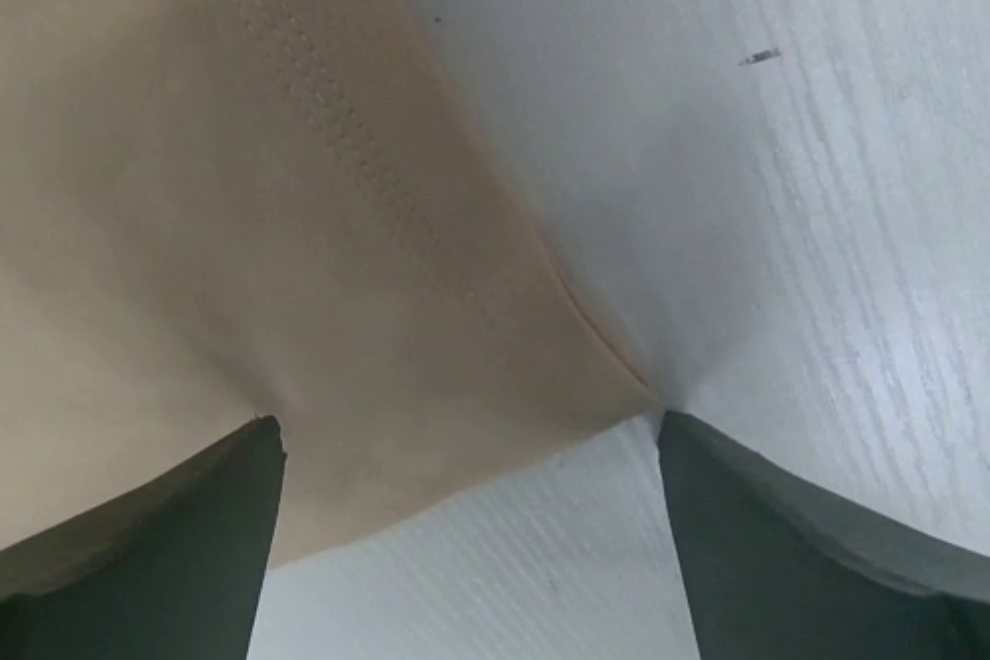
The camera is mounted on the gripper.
the tan cloth at (165, 183) lateral position vs fingertips	2.0 in left.
estimated depth of the tan cloth at (165, 183)	5.2 in.
